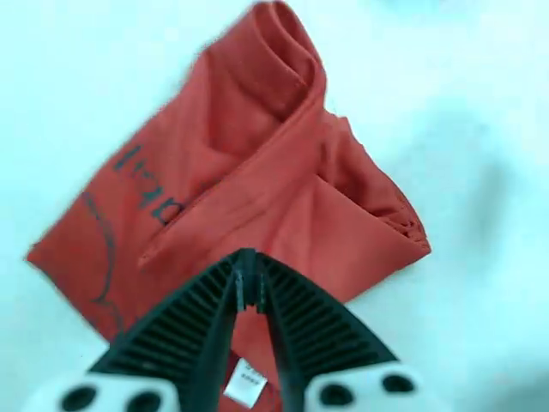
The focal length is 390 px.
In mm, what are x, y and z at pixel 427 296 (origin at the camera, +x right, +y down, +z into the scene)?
(83, 48, 210)

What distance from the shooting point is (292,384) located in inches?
3.21

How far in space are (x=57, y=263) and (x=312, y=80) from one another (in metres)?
0.163

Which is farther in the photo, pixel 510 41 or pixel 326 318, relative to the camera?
pixel 510 41

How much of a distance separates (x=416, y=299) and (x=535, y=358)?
7.5 cm

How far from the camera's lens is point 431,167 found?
19.6 centimetres

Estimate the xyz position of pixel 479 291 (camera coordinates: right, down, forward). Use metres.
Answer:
(0.110, 0.045, 0.208)

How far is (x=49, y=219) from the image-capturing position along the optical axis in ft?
0.695

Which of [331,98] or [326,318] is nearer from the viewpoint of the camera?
[326,318]

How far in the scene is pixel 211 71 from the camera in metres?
0.185

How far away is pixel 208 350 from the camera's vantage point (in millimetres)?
88

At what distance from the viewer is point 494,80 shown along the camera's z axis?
0.186 meters

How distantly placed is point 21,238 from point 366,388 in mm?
212

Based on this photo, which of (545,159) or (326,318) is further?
(545,159)

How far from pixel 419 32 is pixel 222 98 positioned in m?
0.098

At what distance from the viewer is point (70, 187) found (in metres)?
0.207

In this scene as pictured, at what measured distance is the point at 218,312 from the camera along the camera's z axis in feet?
0.324

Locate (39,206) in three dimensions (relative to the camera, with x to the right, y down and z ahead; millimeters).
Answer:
(-127, 0, 211)

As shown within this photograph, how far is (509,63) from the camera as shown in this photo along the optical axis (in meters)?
0.184

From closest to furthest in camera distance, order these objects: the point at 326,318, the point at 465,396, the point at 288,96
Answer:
the point at 326,318 < the point at 288,96 < the point at 465,396

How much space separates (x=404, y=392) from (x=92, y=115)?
19.0cm

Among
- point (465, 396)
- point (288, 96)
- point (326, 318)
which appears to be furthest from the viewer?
point (465, 396)

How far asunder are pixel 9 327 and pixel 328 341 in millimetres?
220
